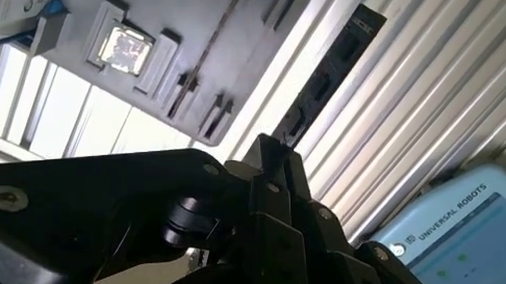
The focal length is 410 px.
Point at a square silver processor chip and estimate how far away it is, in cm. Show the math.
Pixel: (125, 50)
Endpoints: (116, 69), (134, 30)
Size in pixels = √((134 - 116)² + (69 - 30)²) = 43 px
Actual size ≈ 3.5 cm
Depth = focal length × actual size / size in pixels = 410 × 3.5 / 43 = 33.4 cm
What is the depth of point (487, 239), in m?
0.41
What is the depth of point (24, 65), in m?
0.36
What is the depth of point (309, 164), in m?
0.40
